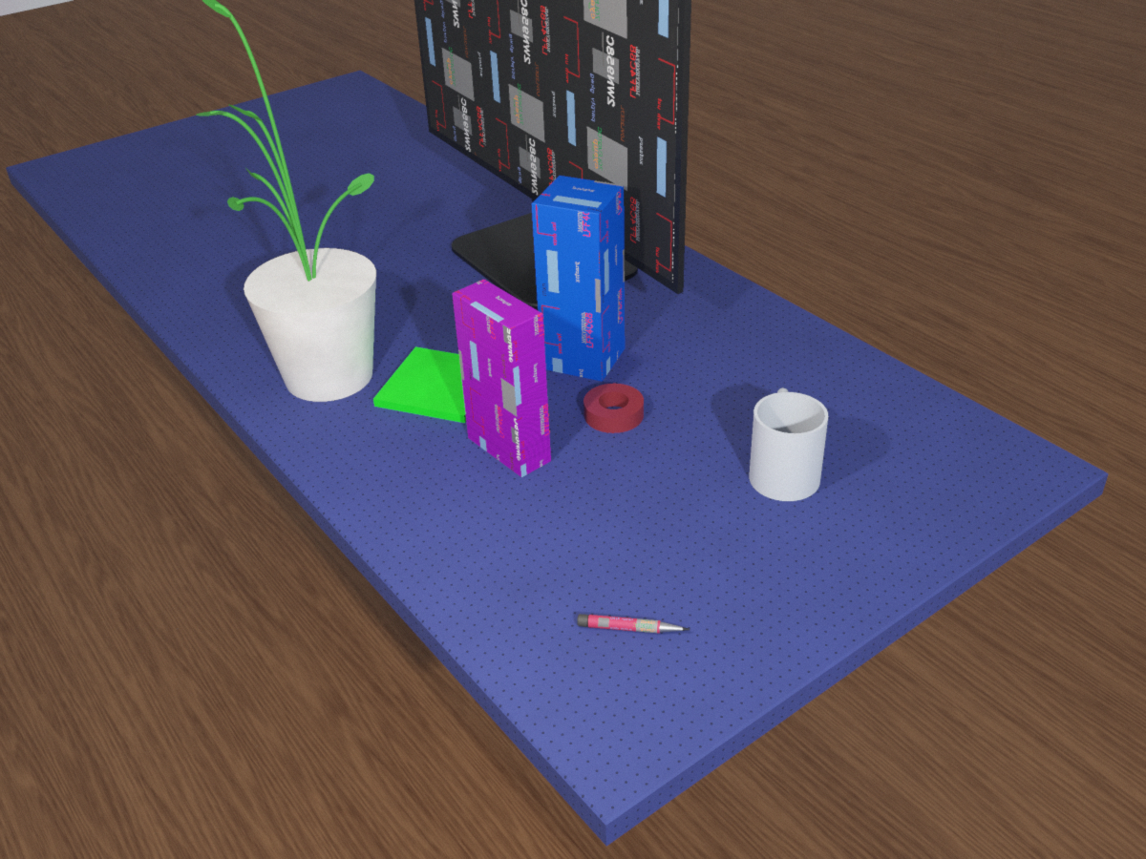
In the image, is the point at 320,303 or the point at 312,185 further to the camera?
the point at 312,185

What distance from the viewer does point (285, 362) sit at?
1.242m

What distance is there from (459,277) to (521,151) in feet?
0.579

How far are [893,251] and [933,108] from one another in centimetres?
99.8

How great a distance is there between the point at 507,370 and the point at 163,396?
1.716 meters

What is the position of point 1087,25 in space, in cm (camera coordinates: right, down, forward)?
(191.5, -150.6, 431.7)

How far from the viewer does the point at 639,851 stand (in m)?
1.636

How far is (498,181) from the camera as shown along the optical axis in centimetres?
170.5

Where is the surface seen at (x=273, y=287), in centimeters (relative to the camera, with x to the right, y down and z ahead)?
(-31.6, -15.0, 122.5)

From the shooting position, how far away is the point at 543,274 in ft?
4.039

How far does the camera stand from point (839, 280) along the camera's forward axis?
288.6 cm

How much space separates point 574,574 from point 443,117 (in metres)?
0.803

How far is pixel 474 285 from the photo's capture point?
3.653ft

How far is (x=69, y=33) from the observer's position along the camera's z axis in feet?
15.204

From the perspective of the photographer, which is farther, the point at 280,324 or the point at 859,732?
the point at 859,732

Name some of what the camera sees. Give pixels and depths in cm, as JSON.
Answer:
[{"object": "box", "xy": [581, 275], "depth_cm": 121.3}, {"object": "tile", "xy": [426, 386], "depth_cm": 127.3}]

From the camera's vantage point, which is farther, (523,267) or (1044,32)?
(1044,32)

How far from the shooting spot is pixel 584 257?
1198 millimetres
